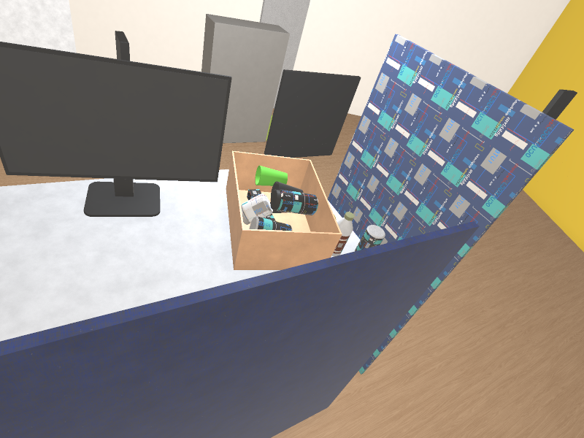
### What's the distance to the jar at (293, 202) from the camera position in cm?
Estimated at 106.4 cm.

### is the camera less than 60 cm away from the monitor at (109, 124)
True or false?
False

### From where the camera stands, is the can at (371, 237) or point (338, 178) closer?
The nearer one is the can at (371, 237).

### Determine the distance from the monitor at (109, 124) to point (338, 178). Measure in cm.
113.4 cm or so.

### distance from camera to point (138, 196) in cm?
Around 114.7 cm.

